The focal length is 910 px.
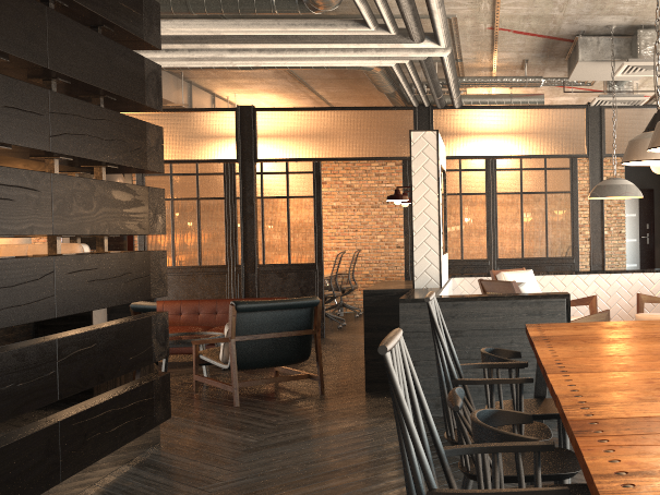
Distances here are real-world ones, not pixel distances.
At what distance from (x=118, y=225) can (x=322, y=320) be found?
645 centimetres

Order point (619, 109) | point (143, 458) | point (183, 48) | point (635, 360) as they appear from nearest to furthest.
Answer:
point (635, 360) < point (143, 458) < point (183, 48) < point (619, 109)

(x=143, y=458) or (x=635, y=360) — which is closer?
(x=635, y=360)

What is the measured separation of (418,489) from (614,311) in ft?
26.0

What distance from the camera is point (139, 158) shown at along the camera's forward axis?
5.76 metres

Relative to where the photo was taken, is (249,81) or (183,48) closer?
(183,48)

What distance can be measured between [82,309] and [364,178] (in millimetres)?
10634

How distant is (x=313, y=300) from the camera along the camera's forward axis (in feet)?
24.5

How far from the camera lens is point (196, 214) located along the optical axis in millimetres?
11971

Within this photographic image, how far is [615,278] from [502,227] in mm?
2238

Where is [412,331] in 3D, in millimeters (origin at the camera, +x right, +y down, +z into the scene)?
(570, 581, 6296)

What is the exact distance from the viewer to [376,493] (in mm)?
4525

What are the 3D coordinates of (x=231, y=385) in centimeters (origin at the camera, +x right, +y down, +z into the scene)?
(-70, 105, 734)

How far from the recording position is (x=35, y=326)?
4631 millimetres

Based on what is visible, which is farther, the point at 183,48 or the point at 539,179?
the point at 539,179

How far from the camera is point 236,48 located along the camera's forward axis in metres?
7.56

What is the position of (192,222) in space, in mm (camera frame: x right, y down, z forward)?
(-1602, -300, 11984)

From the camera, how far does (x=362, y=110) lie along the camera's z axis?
10.6 m

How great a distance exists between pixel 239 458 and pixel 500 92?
7444 mm

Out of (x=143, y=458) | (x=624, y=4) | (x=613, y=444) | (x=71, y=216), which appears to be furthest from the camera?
(x=624, y=4)

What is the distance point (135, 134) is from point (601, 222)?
6.06 m

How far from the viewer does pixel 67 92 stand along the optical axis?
17.7 ft

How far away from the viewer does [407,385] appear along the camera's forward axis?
228 cm
